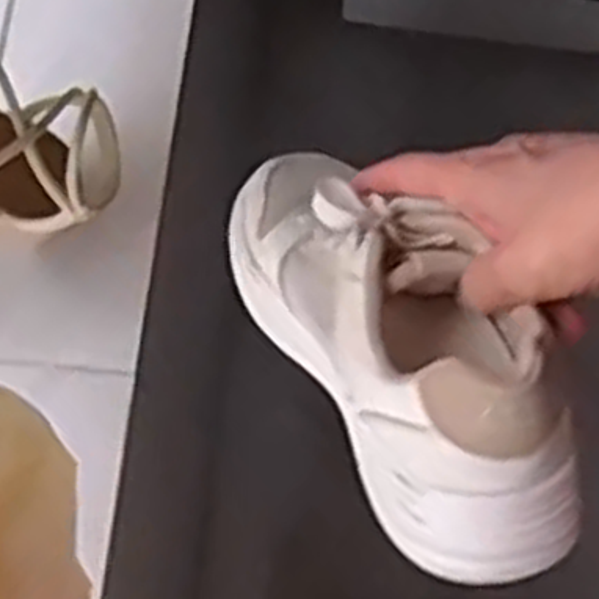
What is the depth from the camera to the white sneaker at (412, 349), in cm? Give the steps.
Edge pixels: (291, 153), (548, 569)
Actual size parallel to the image plane ≈ 21.3 cm
Size in the image = √((548 − 291)² + (569 − 153)²) = 489 px
Focal length ≈ 1200 px
Distance from the camera = focal length × actual size ÷ size in the image = 1200 × 21.3 ÷ 489 = 52.3 cm
